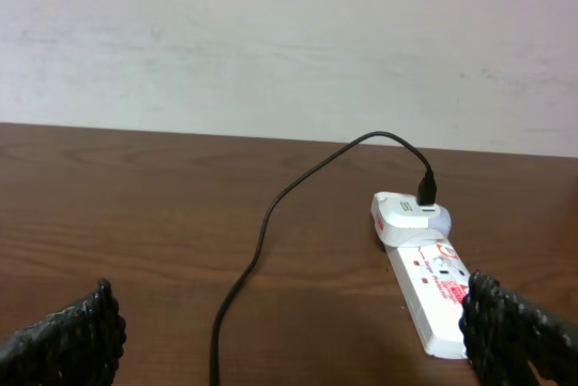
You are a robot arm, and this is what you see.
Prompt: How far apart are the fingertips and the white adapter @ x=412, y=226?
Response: 26.4 centimetres away.

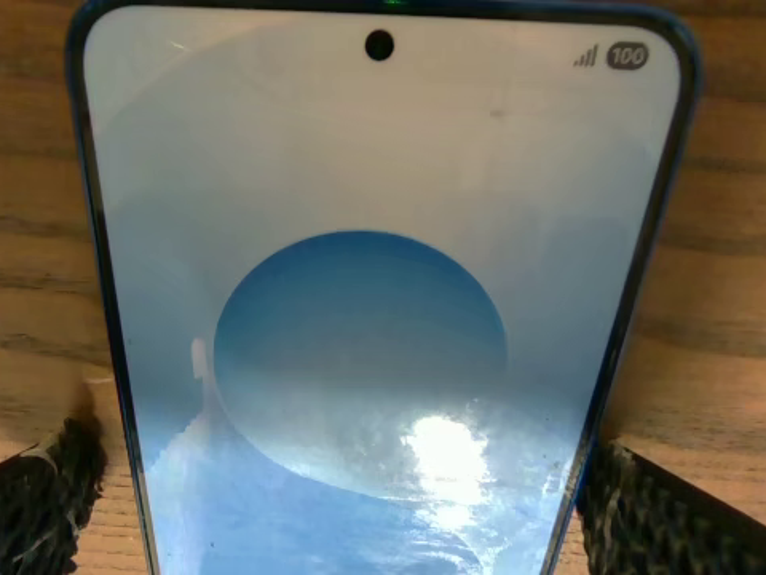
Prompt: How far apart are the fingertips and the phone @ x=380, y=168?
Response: 5.7 centimetres away.

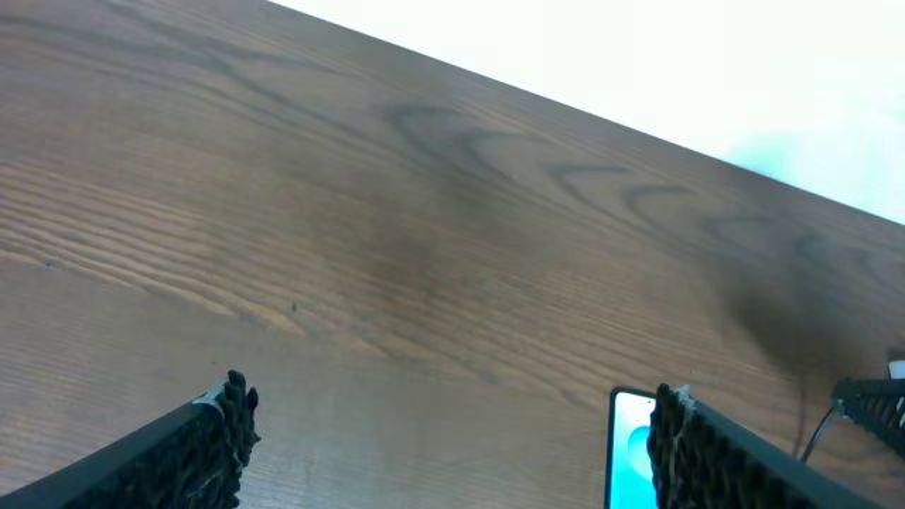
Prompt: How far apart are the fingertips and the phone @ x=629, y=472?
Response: 39.6 centimetres away.

